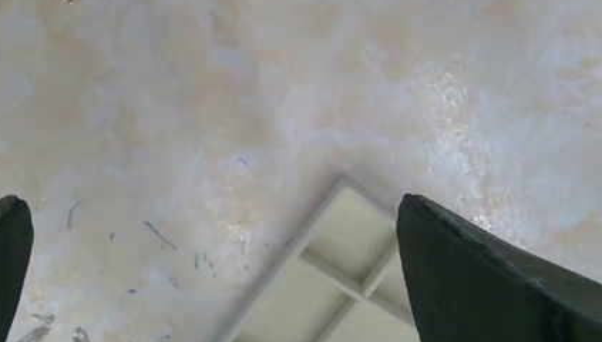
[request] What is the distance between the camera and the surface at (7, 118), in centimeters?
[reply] 35.2 centimeters.
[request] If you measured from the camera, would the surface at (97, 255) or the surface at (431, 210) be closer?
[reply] The surface at (431, 210).
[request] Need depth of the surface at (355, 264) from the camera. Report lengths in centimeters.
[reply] 36.3 centimeters.
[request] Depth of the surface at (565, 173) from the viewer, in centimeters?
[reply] 35.3 centimeters.
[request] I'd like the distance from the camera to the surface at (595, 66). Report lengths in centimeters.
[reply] 34.4 centimeters.
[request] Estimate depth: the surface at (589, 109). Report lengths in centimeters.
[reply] 34.8 centimeters.
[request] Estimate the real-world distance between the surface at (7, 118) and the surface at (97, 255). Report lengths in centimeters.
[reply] 9.9 centimeters.
